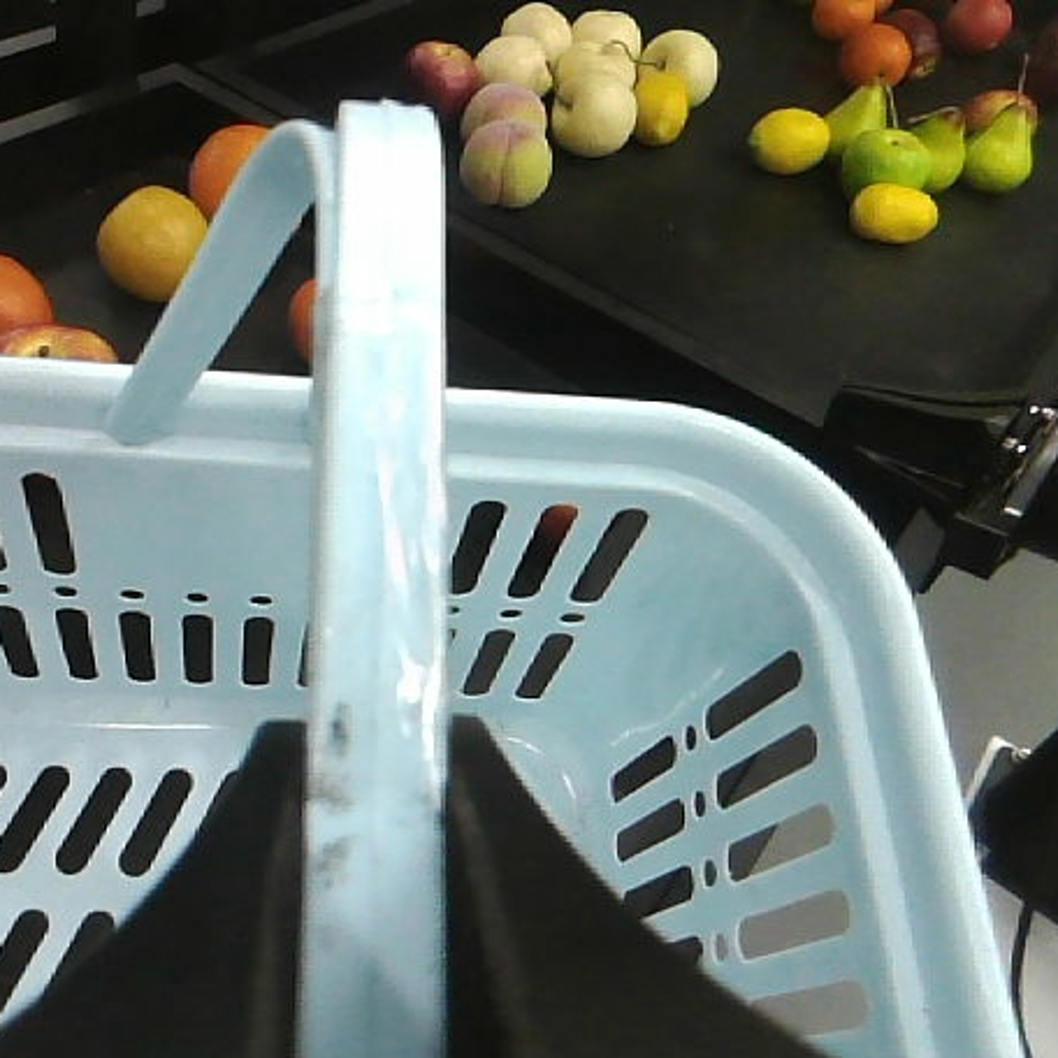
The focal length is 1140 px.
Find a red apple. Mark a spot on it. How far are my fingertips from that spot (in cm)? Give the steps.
Where the fingertips would meet: at (370, 795), depth ~ 12.0 cm
Red apple: at (446, 75), depth ~ 109.8 cm
Forward = object depth - fingertip depth = 109.8 - 12.0 = 97.8 cm
Right of the fingertips ~ 7.5 cm
Down from the fingertips ~ -44.7 cm
Total distance = sqrt(forward**2 + right**2 + down**2) = sqrt(97.8**2 + 7.5**2 + (-44.7)**2) = 107.8 cm
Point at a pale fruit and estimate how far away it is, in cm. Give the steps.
Location: (513, 59)
Opposite edges: (479, 53), (547, 68)
Size in pixels = sqrt((547 - 479)**2 + (68 - 53)**2) = 70 px
Real size ~ 7.0 cm
Depth = focal length * real size / size in pixels = 1140 * 7.0 / 70 = 114.0 cm
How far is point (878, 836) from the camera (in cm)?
21.3
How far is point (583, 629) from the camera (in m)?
0.305
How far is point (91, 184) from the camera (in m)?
0.972
